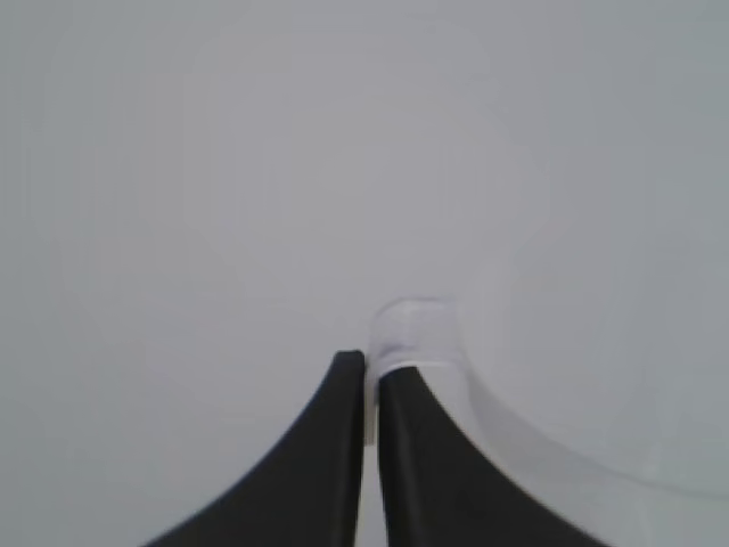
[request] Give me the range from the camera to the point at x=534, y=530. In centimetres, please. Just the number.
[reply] 6.3
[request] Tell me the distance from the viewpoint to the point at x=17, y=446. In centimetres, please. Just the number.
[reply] 29.1
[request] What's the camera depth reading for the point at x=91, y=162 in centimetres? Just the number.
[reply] 30.8
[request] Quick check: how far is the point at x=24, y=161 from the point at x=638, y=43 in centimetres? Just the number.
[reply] 32.4
